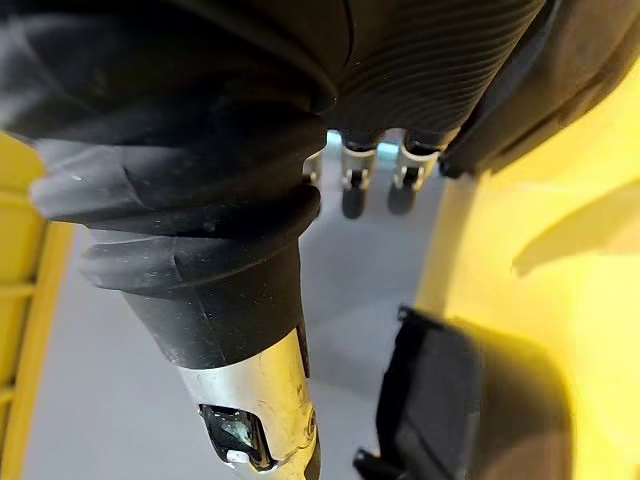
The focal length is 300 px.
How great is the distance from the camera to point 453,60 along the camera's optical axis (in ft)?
0.23

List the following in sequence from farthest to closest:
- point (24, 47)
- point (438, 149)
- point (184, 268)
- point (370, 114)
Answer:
point (438, 149) → point (370, 114) → point (184, 268) → point (24, 47)

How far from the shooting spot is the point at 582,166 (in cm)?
15.3

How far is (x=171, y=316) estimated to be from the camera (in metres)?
0.07

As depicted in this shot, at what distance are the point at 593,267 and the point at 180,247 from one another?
183 millimetres

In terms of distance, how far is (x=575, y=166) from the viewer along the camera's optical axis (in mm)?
156

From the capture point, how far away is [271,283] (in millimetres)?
75

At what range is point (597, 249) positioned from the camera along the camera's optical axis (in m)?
0.14

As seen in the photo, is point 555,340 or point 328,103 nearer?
point 328,103

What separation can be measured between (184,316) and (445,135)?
9.7 centimetres

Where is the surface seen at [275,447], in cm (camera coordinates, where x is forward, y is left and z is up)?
(9.3, 1.1, -6.1)

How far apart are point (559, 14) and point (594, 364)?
0.15 metres

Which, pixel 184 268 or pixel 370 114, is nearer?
pixel 184 268

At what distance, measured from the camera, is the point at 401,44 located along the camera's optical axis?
0.06m

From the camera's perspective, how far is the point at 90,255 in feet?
0.21

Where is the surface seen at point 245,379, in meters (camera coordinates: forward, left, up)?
(0.083, 0.018, -0.035)

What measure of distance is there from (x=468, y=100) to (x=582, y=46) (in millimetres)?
115

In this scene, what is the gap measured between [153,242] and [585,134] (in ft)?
0.68

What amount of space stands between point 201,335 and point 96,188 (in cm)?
4.0

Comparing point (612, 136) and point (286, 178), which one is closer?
point (286, 178)

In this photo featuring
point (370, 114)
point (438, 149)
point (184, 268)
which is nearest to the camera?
point (184, 268)

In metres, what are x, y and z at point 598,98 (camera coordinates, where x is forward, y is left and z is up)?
(0.153, -0.151, 0.080)

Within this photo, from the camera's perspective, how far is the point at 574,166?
157 mm
